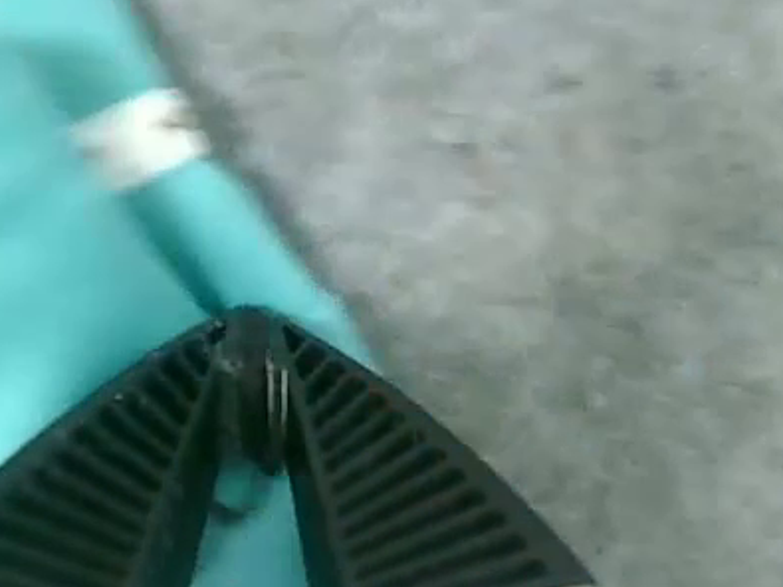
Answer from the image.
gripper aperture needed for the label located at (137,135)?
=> 0.6 inches
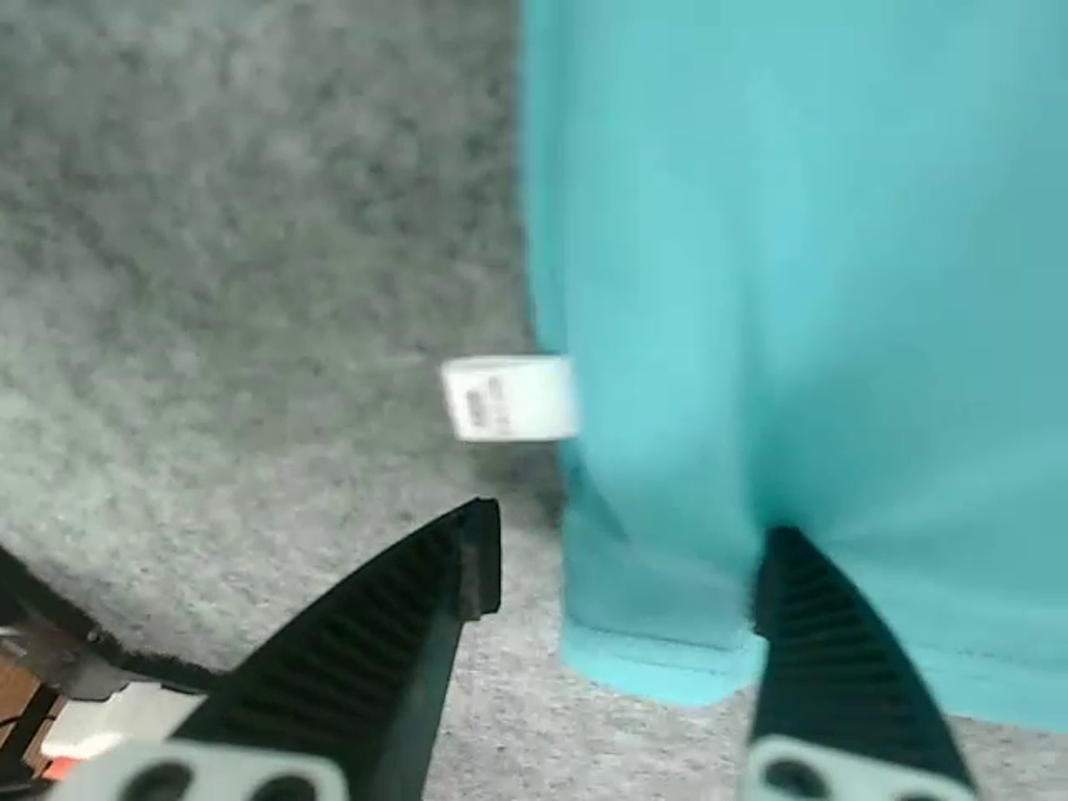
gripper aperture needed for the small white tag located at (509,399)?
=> 0.7 inches
